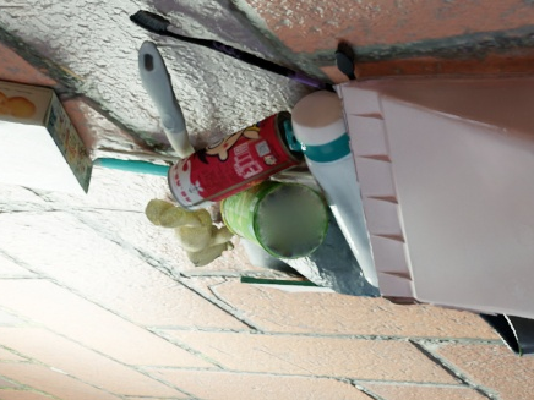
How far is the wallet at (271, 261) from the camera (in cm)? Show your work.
Edges: (238, 239), (301, 277)
True size across the view ≈ 9.0 cm
Size in pixels = √((301 − 238)² + (277 − 239)²) = 74 px
Focal length ≈ 1120 px
Distance from the camera = focal length × true size / size in pixels = 1120 × 9.0 / 74 = 136.2 cm
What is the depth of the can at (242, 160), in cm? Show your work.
Edges: (171, 193), (293, 136)
True size across the view ≈ 12.8 cm
Size in pixels = √((293 − 171)² + (193 − 136)²) = 135 px
Distance from the camera = focal length × true size / size in pixels = 1120 × 12.8 / 135 = 106.2 cm
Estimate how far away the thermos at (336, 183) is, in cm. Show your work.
Edges: (331, 90), (371, 284)
True size across the view ≈ 18.8 cm
Size in pixels = √((371 − 331)² + (284 − 90)²) = 198 px
Distance from the camera = focal length × true size / size in pixels = 1120 × 18.8 / 198 = 106.3 cm
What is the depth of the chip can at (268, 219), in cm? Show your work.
Edges: (222, 219), (330, 219)
True size across the view ≈ 10.8 cm
Size in pixels = 330 − 222 = 108 px
Distance from the camera = focal length × true size / size in pixels = 1120 × 10.8 / 108 = 112.0 cm
